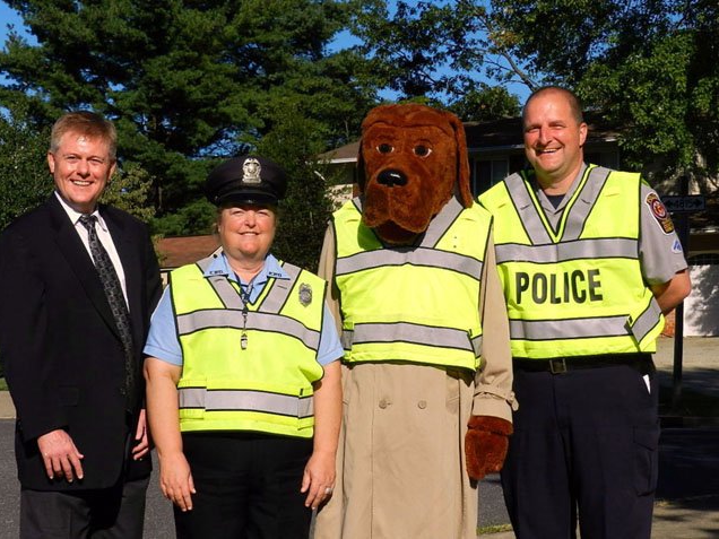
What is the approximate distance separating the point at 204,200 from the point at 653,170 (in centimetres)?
1877

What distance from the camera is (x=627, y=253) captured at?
4043 millimetres

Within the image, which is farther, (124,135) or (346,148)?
(124,135)

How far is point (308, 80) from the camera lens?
136ft

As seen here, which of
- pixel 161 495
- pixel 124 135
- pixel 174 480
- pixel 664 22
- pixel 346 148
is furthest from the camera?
pixel 124 135

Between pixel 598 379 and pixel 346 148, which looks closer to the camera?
pixel 598 379

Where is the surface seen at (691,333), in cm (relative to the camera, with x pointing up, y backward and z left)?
(-161, -2545, -827)

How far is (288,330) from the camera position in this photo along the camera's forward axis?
142 inches

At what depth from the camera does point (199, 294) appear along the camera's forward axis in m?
3.60

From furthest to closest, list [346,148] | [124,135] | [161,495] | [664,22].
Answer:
[124,135] > [346,148] > [664,22] > [161,495]

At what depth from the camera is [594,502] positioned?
400 cm

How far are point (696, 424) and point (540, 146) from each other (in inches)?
366

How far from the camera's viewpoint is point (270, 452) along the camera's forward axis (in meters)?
3.53

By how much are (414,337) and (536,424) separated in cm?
66

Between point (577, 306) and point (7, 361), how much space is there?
7.06 feet

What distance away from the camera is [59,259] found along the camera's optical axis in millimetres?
3715

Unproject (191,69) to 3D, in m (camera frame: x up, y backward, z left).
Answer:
(7.47, -38.07, 6.27)

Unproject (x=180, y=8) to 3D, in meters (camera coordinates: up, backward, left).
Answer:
(9.66, -37.70, 6.63)

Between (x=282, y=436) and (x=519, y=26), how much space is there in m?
19.8

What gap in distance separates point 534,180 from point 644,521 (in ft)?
4.78

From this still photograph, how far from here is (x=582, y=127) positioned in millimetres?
4214

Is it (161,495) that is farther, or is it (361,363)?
(161,495)

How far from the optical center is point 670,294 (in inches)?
163
